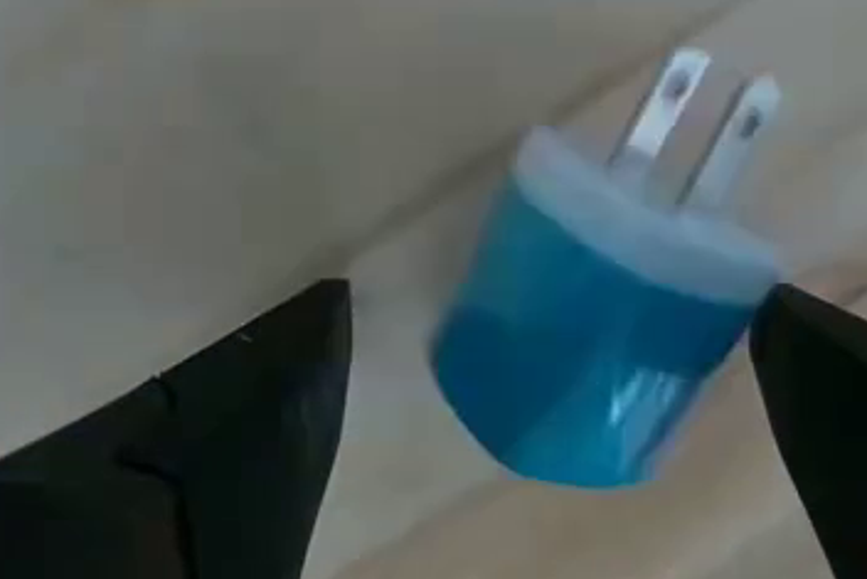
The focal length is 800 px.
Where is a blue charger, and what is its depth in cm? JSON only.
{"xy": [616, 284], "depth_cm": 9.7}
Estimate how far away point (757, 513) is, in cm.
14.3
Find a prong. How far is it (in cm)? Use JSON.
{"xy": [683, 72], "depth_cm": 11.1}
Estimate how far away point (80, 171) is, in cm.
10.0
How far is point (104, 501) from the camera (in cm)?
5.0
